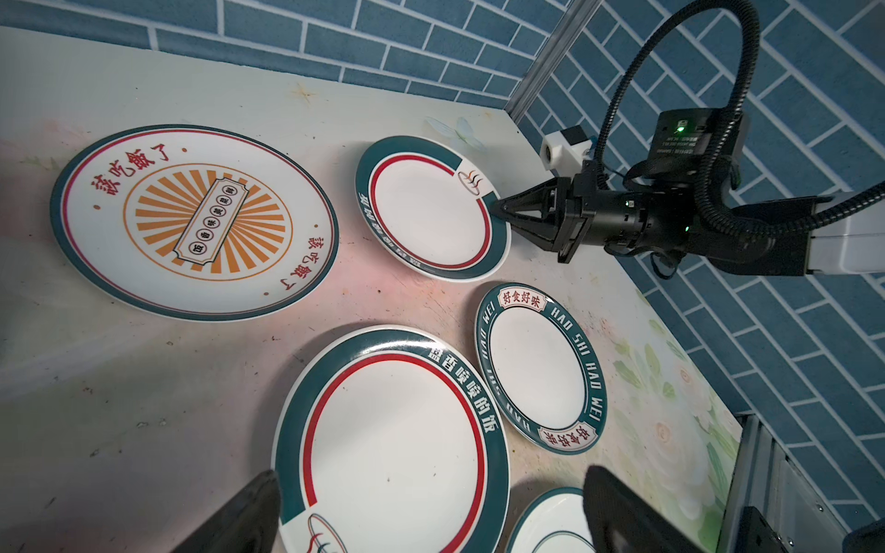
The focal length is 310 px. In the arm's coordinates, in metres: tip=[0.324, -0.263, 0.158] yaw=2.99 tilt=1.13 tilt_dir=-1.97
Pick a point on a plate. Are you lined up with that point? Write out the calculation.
Plate: at (392, 445)
Going straight down, the gripper lands at: (321, 510)
Error right in the image ≈ 0.047 m
Error up in the image ≈ 0.042 m
Image right, in the arm's axes = (cos(yaw), sin(yaw)) = (cos(2.99), sin(2.99)) = (-0.989, 0.151)
Image up, in the arm's axes = (-sin(yaw), cos(yaw)) = (-0.151, -0.989)
Move = error right · image right + error up · image up = 0.047 · (-0.989, 0.151) + 0.042 · (-0.151, -0.989) = (-0.053, -0.034) m
New position = tip + move = (0.324, -0.263) + (-0.053, -0.034) = (0.271, -0.297) m
Length of the move = √((-0.053)² + (-0.034)²) = 0.063 m
Lined up (within 0.02 m)? 0.063 ≥ 0.02, so no
